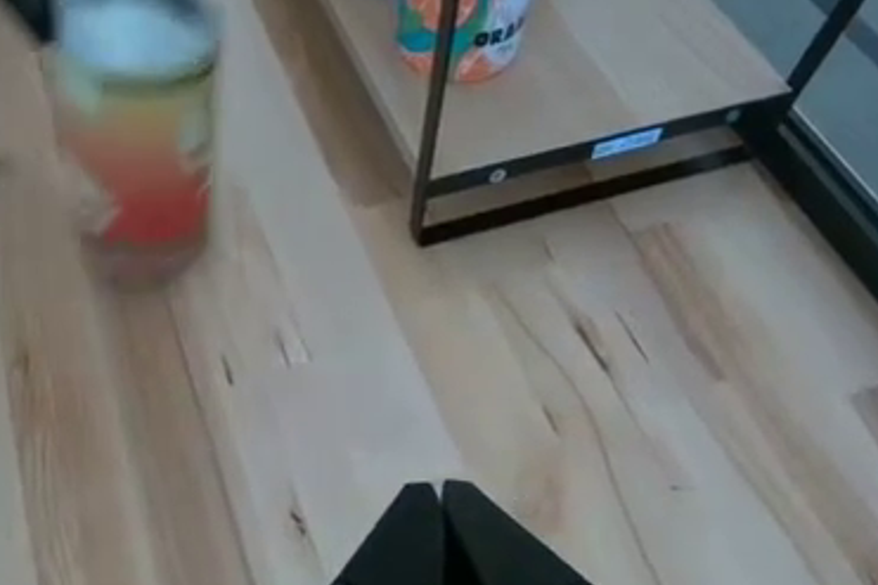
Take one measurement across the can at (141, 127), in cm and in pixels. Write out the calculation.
Real size ≈ 5.9 cm
Edges: (57, 124), (211, 130)
Size in the image = sqrt((211 - 57)^2 + (130 - 124)^2) = 154 px
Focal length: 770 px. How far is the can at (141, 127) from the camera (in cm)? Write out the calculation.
Distance from the camera = focal length * real size / size in the image = 770 * 5.9 / 154 = 29.5 cm
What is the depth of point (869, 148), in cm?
164.6
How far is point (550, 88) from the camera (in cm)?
37.5
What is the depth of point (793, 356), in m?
0.356
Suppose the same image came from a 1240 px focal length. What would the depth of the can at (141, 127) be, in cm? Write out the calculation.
Distance from the camera = focal length * real size / size in the image = 1240 * 5.9 / 154 = 47.5 cm
